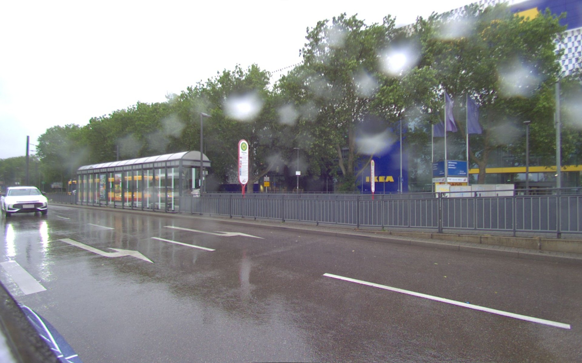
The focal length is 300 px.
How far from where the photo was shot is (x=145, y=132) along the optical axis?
5240 cm

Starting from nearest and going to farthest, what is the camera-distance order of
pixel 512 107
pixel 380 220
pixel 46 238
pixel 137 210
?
pixel 380 220 < pixel 46 238 < pixel 137 210 < pixel 512 107

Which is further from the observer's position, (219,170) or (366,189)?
(366,189)

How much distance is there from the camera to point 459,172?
98.1 ft

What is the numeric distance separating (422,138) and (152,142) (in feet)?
144

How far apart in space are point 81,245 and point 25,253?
1144 mm

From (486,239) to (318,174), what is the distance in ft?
143

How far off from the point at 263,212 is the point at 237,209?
56.2 inches

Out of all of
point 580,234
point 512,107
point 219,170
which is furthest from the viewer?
point 219,170

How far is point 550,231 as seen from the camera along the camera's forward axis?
5897 mm

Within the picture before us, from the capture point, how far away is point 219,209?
1268cm

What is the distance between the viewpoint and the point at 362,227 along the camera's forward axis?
28.1 ft

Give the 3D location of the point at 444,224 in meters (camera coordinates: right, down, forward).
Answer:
(3.71, 1.00, 7.10)

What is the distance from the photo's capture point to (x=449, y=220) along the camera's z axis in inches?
278

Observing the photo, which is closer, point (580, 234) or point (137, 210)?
point (580, 234)

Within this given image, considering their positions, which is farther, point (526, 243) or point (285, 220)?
point (285, 220)

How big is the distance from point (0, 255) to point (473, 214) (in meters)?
10.7

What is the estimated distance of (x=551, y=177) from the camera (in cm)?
4387

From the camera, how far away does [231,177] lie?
248 feet

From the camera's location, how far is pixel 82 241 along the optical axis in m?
8.44

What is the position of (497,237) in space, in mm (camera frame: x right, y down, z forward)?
(4449, 1166, 6363)

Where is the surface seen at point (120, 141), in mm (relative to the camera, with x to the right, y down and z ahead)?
(-32649, -7445, 59515)

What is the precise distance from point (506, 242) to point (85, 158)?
278ft
